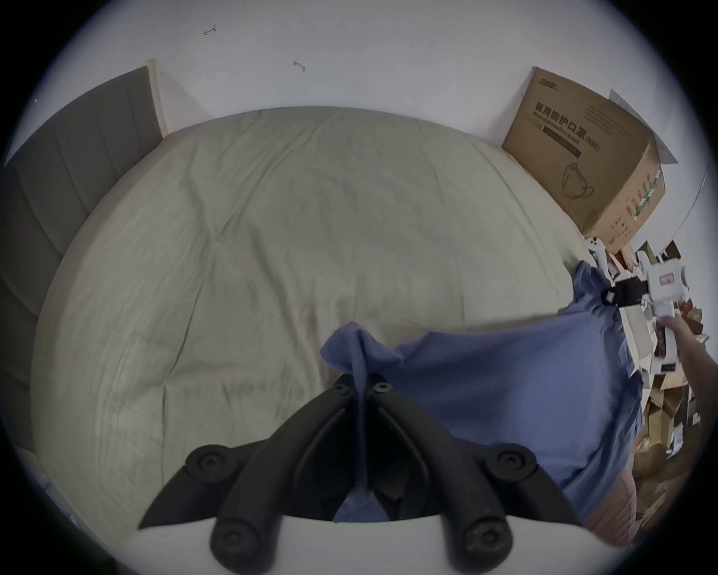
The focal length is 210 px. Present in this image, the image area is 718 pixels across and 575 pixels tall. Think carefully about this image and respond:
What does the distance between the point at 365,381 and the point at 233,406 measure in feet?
0.356

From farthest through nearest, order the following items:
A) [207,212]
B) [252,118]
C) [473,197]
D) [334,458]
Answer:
1. [252,118]
2. [473,197]
3. [207,212]
4. [334,458]

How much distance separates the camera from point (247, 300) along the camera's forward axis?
16.9cm

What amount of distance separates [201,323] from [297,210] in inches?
6.43

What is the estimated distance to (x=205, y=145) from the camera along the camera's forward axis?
1.139ft

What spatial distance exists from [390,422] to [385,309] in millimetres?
122

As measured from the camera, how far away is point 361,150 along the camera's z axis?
1.164 ft

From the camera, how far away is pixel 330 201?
0.253m

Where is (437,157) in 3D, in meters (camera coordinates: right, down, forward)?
(0.176, -0.297, 0.401)

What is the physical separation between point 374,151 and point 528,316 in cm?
38.2

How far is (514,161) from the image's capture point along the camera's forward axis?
0.612 m

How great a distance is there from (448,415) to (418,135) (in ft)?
2.091

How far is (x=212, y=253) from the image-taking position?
0.189 metres

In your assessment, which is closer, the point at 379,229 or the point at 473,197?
the point at 379,229

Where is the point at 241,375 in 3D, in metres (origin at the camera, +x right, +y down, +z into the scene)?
(-0.090, 0.066, 0.137)

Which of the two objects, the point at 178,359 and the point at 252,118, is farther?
the point at 252,118

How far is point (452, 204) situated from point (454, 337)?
226 millimetres

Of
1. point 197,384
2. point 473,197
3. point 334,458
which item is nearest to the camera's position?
point 334,458

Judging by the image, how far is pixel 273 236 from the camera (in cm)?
21.1

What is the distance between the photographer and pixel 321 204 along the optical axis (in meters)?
0.247

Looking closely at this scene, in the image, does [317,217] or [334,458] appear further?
[317,217]

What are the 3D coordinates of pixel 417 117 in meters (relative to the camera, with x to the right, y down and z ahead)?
(0.232, -0.681, 0.650)

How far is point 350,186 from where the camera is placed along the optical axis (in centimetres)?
27.6
